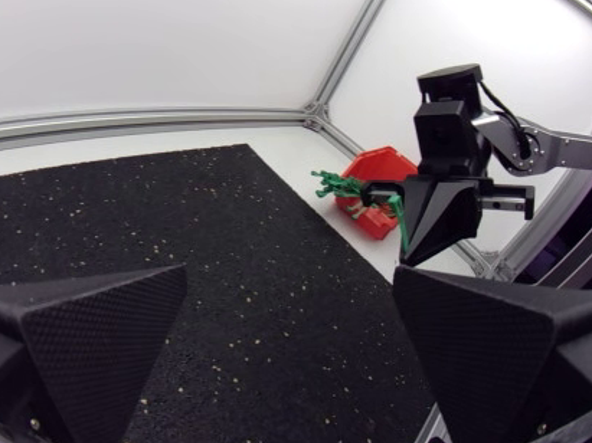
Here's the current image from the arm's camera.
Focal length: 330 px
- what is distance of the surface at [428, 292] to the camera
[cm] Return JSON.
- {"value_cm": 8.4}
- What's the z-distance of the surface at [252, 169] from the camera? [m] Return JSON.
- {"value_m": 0.627}
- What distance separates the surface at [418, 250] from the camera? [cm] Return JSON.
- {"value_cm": 21.2}
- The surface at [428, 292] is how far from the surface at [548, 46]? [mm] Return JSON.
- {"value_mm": 860}
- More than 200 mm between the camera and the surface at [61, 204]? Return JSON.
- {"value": true}
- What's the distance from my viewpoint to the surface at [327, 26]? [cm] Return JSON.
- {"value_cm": 75.5}
